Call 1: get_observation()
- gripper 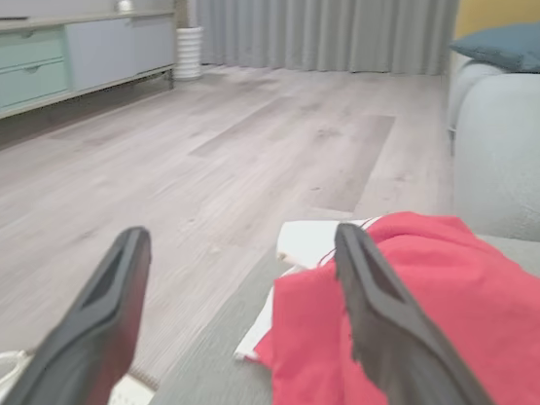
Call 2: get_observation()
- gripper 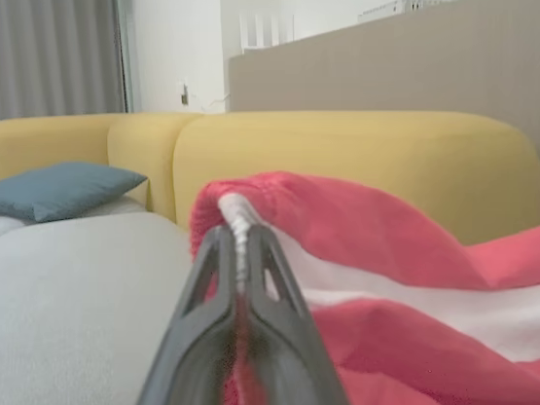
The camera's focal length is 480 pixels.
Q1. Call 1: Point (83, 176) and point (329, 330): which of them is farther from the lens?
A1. point (83, 176)

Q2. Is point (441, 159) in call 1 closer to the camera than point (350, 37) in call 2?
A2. Nope

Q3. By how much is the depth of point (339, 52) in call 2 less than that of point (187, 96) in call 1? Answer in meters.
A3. 1.67

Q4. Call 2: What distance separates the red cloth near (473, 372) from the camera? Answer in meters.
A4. 0.13

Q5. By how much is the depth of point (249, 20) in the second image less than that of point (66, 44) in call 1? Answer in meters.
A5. 0.29

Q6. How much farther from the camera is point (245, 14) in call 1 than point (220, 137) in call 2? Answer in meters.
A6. 2.54

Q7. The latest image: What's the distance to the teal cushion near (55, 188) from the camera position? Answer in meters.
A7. 1.58

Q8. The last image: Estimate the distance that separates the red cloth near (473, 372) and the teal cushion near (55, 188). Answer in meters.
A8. 1.66

